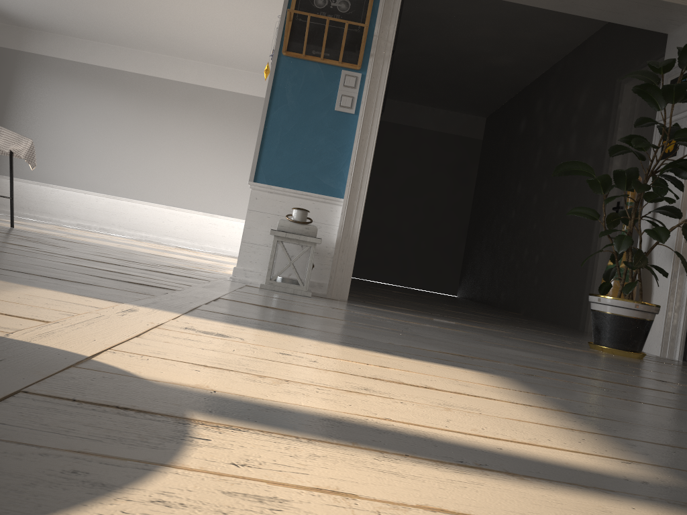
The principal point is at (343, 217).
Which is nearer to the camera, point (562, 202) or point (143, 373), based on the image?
point (143, 373)

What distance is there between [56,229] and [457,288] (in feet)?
19.6

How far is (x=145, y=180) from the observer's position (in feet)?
31.2

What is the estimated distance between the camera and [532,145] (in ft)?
24.2

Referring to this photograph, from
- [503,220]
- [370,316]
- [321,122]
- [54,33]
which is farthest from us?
[54,33]

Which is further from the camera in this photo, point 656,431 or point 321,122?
point 321,122

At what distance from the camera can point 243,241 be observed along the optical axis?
140 inches

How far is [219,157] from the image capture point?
9591 mm

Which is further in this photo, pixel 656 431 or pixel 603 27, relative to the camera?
pixel 603 27

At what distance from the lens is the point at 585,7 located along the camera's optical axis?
4.05 m

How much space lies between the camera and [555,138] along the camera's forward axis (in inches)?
262

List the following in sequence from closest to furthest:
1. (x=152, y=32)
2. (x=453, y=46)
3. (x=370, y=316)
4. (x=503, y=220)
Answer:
(x=370, y=316)
(x=453, y=46)
(x=503, y=220)
(x=152, y=32)

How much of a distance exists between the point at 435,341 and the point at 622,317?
4.89ft

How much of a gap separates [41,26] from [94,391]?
10137 mm

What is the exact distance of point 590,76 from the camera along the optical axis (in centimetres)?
603

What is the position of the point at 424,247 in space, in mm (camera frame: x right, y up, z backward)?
(1318, -492, -9679)

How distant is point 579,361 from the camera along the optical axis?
94.2 inches

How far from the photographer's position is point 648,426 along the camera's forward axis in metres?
1.23

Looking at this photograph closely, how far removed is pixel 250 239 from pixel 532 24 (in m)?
4.21

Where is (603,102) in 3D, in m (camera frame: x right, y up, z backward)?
(2.46, 1.08, -5.61)

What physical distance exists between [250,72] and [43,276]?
8.19 metres

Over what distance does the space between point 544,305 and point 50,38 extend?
8500 mm

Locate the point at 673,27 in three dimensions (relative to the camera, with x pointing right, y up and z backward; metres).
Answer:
(2.28, 1.32, -4.11)
